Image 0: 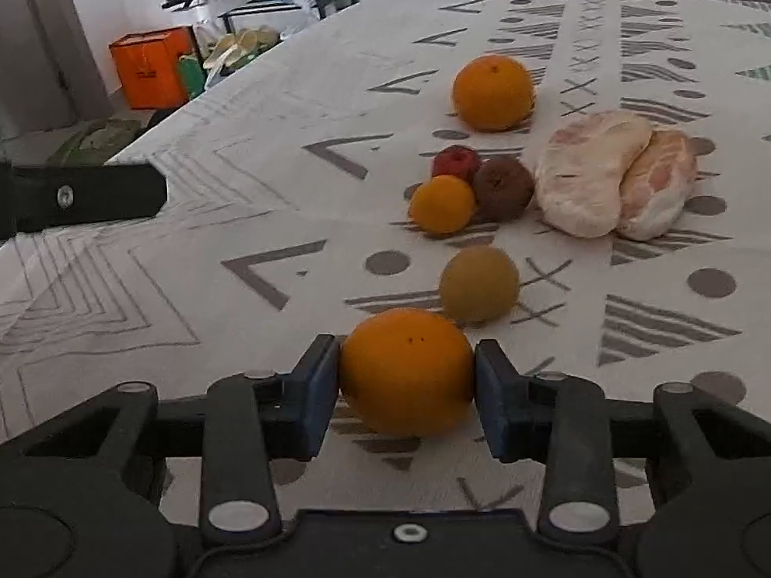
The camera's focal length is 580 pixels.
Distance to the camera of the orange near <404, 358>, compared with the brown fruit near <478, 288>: closer.
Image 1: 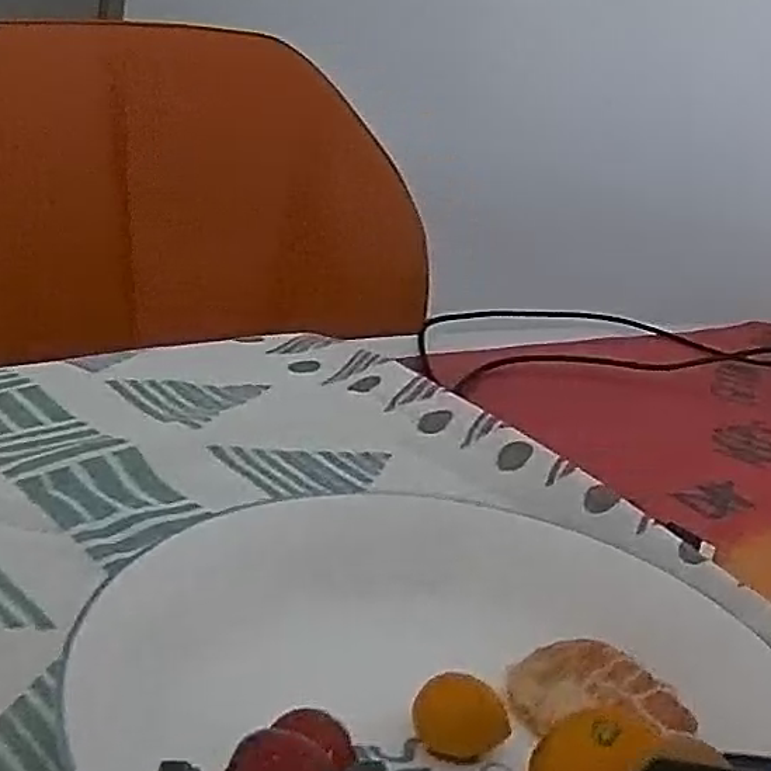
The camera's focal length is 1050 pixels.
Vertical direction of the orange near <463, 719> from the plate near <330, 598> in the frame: down
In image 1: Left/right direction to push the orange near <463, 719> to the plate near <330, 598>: left.
